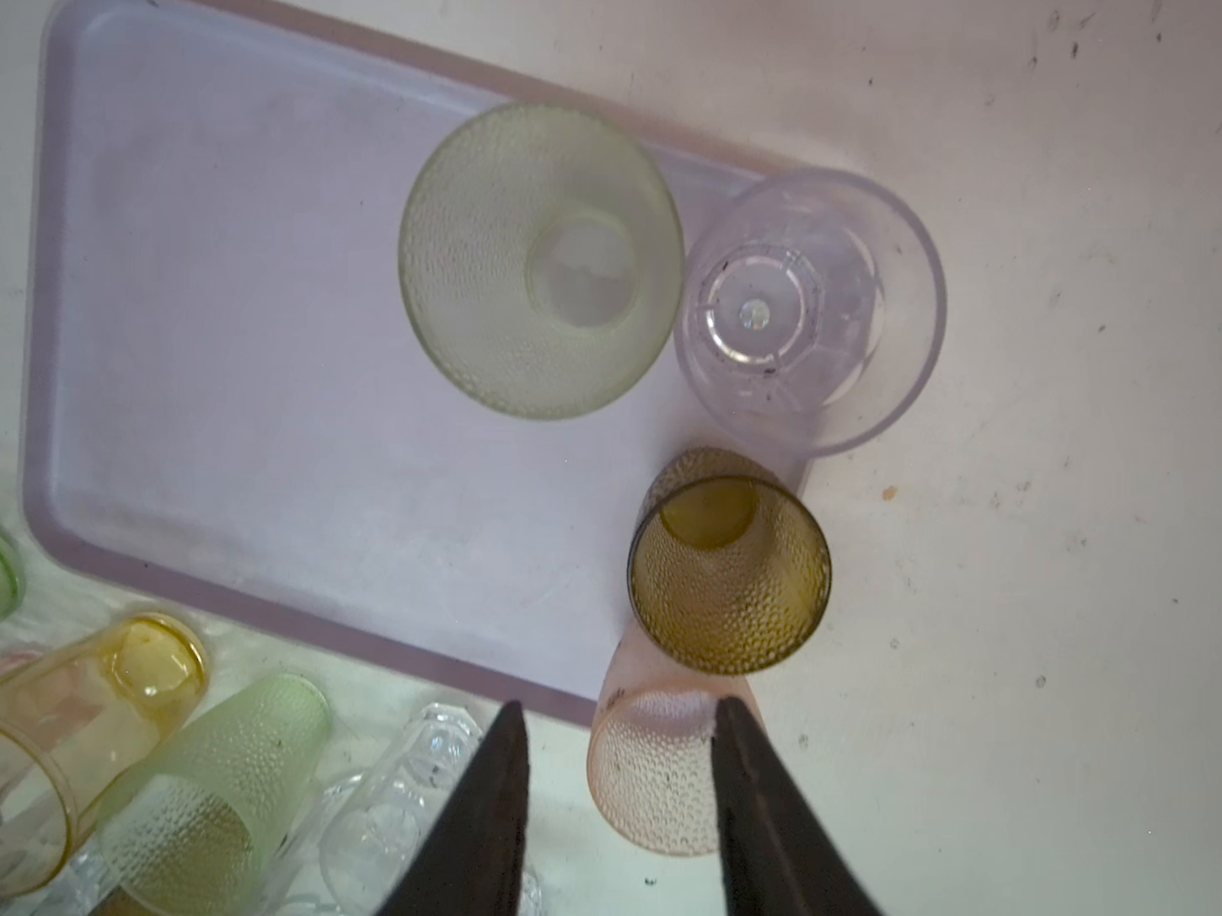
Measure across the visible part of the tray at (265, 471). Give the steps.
Real span: about 28.5 cm
Opposite edges: (269, 629), (444, 53)
Span in pixels = sqrt((444 - 269)^2 + (629 - 53)^2) = 602 px
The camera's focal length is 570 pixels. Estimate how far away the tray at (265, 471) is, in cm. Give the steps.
Depth = focal length * real span / span in pixels = 570 * 28.5 / 602 = 27.0 cm
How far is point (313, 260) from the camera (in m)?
0.27
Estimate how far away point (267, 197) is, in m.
0.27
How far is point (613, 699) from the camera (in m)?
0.22
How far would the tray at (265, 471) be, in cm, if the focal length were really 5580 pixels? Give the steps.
Depth = focal length * real span / span in pixels = 5580 * 28.5 / 602 = 264.2 cm
